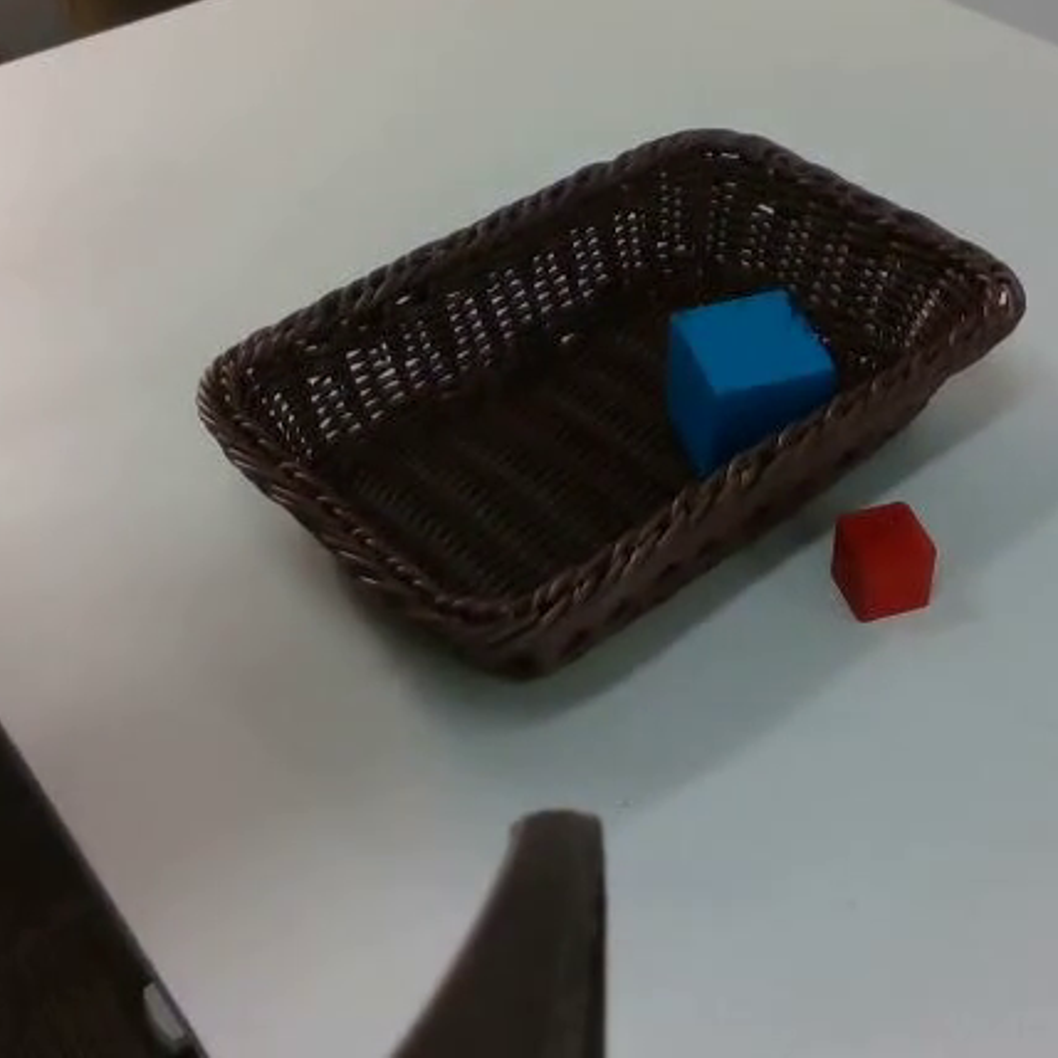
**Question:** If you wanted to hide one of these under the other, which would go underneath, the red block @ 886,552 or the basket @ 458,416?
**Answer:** the red block

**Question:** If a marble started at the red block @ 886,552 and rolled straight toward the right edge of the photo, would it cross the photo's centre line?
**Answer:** no

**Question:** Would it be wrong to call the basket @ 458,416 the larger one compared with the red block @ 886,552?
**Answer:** no

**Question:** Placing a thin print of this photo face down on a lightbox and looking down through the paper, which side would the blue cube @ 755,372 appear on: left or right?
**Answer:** left

